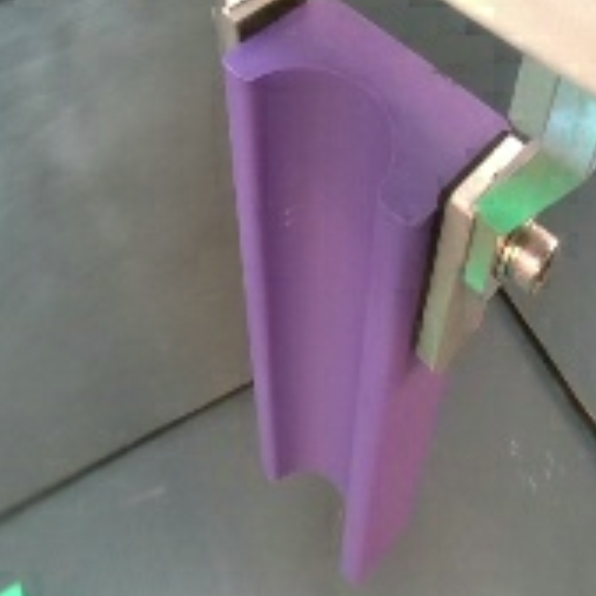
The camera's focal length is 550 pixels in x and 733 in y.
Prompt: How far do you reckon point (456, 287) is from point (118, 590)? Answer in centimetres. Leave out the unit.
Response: 27.6

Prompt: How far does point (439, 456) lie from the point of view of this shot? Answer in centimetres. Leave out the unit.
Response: 35.8

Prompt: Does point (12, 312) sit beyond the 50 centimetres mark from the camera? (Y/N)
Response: N.

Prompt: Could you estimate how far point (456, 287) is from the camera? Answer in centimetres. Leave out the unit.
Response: 12.0

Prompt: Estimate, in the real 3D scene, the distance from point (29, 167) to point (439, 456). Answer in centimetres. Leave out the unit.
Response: 28.4

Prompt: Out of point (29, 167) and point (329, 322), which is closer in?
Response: point (329, 322)

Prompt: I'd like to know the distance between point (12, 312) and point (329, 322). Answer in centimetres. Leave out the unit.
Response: 22.7

